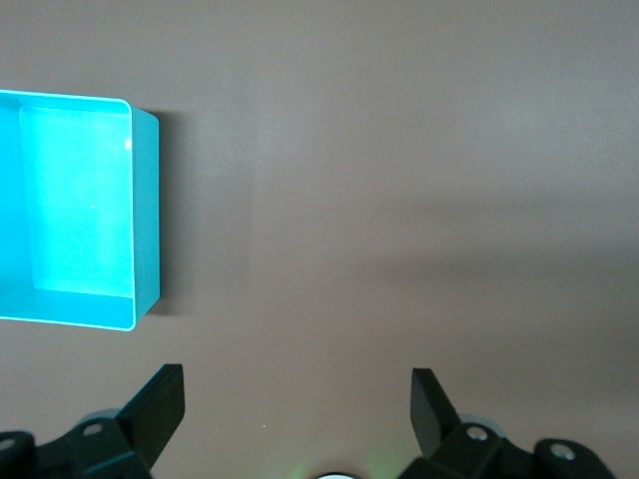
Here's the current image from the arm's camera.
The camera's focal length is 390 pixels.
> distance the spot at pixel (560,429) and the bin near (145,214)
78.3 centimetres
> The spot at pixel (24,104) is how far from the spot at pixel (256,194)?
37.0 centimetres
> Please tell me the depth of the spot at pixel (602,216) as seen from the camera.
59.7 centimetres
